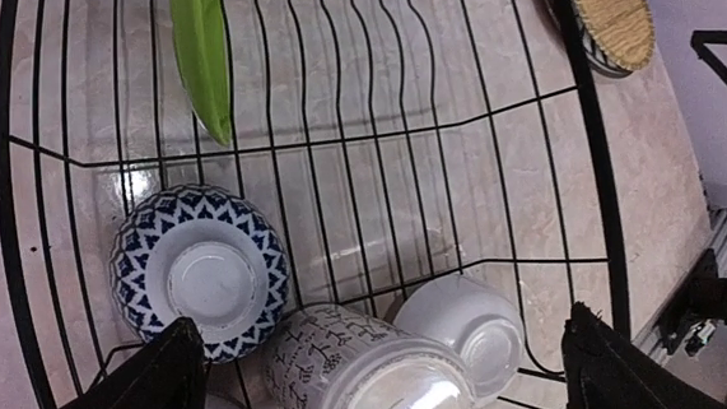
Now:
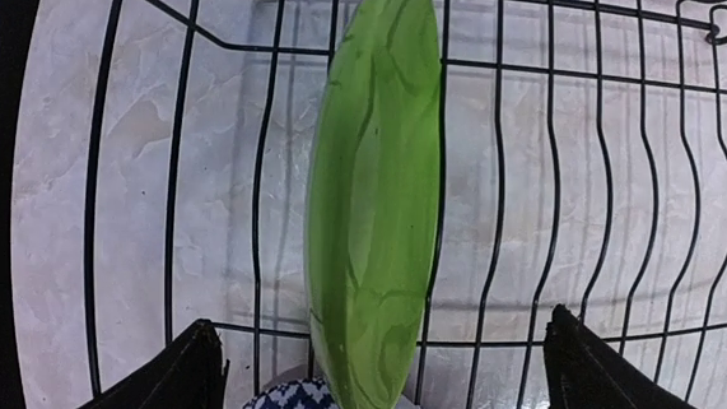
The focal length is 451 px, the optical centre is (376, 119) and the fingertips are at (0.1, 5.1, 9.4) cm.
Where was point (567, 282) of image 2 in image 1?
[325, 110]
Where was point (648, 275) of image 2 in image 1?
[383, 103]
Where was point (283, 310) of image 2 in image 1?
[135, 158]
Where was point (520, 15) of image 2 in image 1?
out of view
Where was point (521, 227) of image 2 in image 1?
[284, 76]
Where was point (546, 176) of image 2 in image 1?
[294, 43]
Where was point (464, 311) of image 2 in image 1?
[258, 137]
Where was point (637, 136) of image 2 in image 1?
[353, 15]
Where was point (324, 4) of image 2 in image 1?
out of view
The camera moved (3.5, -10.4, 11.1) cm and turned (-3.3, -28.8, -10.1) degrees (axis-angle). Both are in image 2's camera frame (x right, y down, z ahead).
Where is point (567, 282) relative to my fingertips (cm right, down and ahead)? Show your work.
In image 1: (325, 110)
Lens distortion: too large to triangulate
Estimated depth: about 21.2 cm
Right of the camera: about 10.0 cm
Down from the camera: about 8.5 cm
Offset = (right, down, depth) - fingertips = (10.0, 8.5, 21.2) - (0.1, 5.1, 9.4) = (9.9, 3.4, 11.8) cm
Between the fingers? no
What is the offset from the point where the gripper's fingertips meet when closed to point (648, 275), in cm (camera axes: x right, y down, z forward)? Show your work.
In image 1: (383, 103)
Lens distortion: too large to triangulate
Estimated depth: about 21.1 cm
Right of the camera: about 15.3 cm
Down from the camera: about 8.8 cm
Offset = (right, down, depth) - fingertips = (15.3, 8.8, 21.1) - (0.1, 5.1, 9.4) = (15.2, 3.7, 11.7) cm
Between the fingers? no
